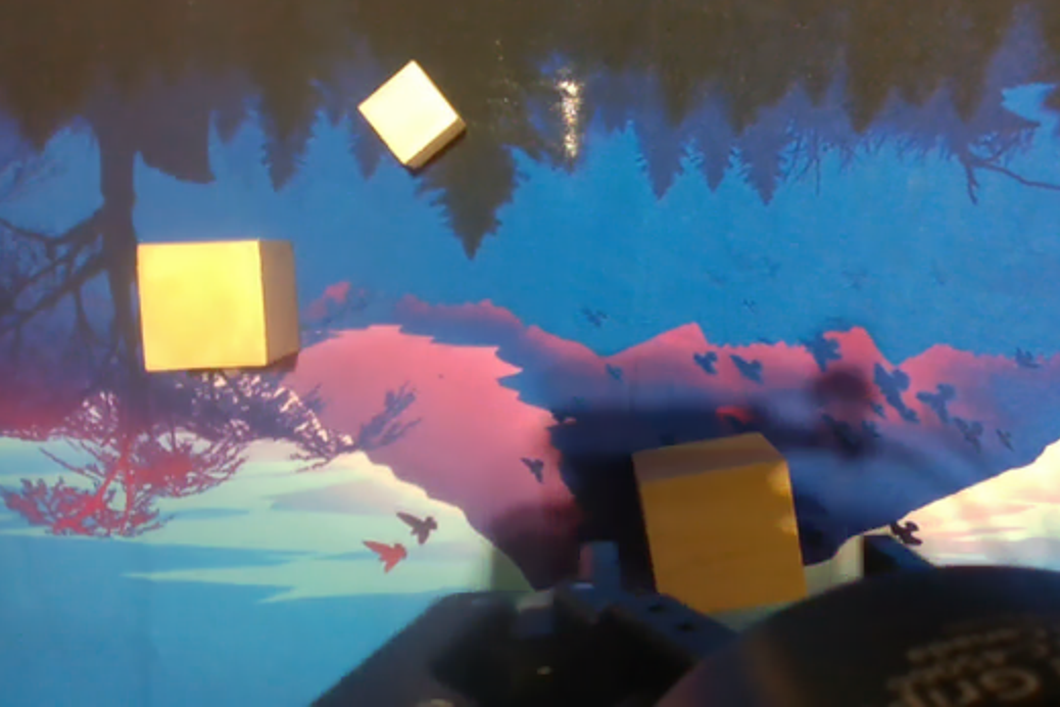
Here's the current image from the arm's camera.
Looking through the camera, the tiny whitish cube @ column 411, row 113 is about 38.2 centimetres away.
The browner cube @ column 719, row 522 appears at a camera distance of 37.2 centimetres.
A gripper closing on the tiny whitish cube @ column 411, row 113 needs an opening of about 3.2 centimetres.
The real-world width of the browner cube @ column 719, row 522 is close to 6.0 centimetres.
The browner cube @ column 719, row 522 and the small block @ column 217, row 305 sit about 21.9 centimetres from each other.
